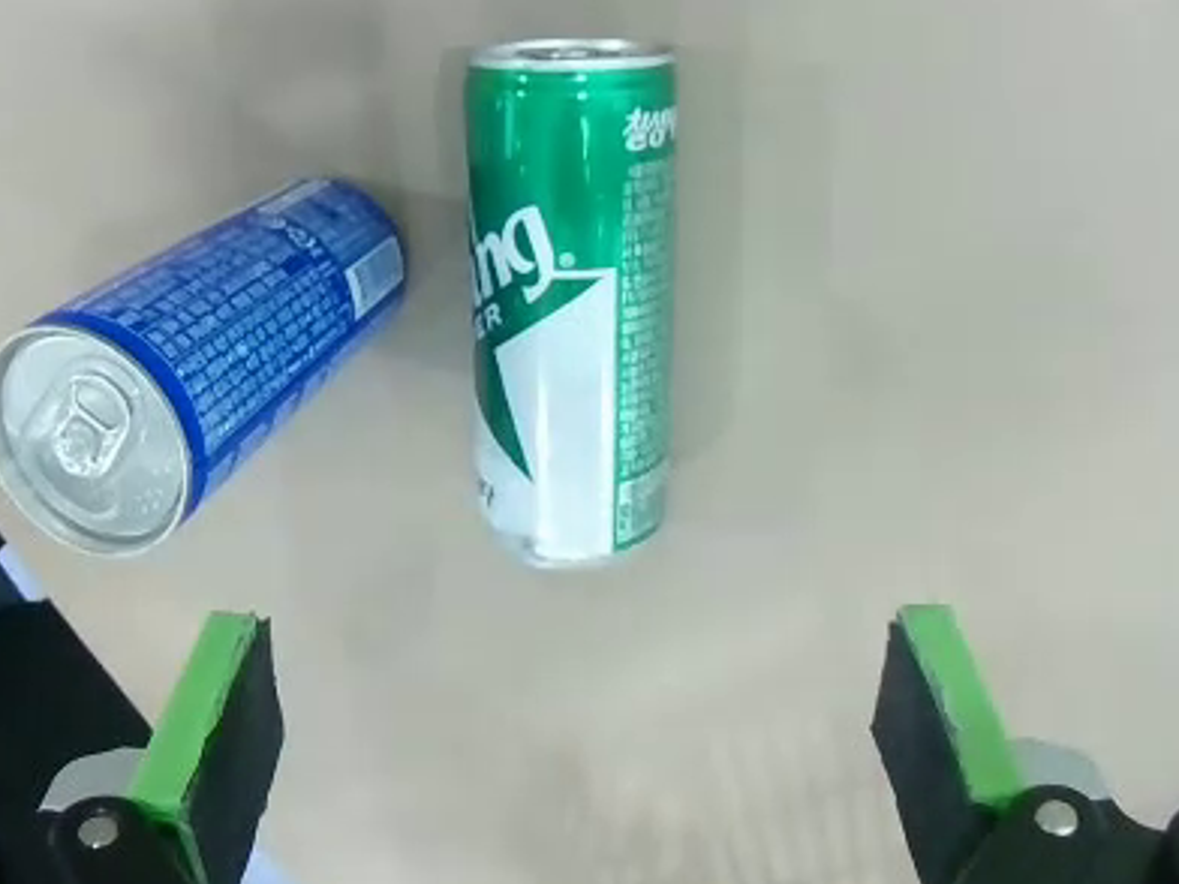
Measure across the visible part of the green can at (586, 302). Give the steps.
Real size ≈ 4.8 cm
Edges: (473, 302), (669, 302)
Apparent size = 669 - 473 = 196 px
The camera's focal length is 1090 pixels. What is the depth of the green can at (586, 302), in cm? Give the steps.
Distance = focal length × real size / apparent size = 1090 × 4.8 / 196 = 26.7 cm
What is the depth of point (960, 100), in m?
0.261
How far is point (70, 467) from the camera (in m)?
0.213
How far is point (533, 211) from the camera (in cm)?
25.3
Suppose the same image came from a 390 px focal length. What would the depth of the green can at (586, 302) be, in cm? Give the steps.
Distance = focal length × real size / apparent size = 390 × 4.8 / 196 = 9.6 cm
